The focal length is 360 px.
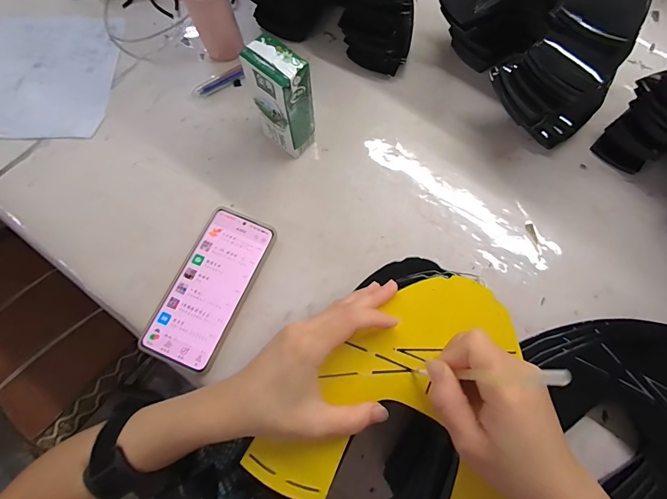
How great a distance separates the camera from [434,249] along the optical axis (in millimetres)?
407

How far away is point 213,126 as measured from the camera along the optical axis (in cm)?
45.3

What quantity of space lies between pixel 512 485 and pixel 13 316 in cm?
73.9

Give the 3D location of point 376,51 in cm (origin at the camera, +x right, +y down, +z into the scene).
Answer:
(5.7, -25.4, 44.1)

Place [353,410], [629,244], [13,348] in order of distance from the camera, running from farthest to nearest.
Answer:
[13,348] > [629,244] > [353,410]

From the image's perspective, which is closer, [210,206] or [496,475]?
[496,475]

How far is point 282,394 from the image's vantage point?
0.247 m

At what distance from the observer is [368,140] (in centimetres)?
43.7

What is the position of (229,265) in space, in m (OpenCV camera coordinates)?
(-0.109, 0.016, 0.401)

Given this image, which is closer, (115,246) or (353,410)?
(353,410)

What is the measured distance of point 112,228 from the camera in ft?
1.404

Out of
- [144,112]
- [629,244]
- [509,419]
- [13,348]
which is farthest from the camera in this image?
[13,348]

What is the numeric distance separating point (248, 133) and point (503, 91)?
0.301m

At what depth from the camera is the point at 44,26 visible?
0.500 metres

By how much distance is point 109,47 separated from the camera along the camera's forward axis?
491 millimetres

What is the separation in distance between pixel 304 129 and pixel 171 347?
0.264 m

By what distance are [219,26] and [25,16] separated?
30.1cm

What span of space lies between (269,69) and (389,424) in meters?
0.357

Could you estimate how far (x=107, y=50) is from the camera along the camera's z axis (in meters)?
0.489

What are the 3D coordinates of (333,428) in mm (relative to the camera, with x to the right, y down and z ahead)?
(1, 117, 250)

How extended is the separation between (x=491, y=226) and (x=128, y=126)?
0.455 meters

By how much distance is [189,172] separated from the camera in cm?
44.0
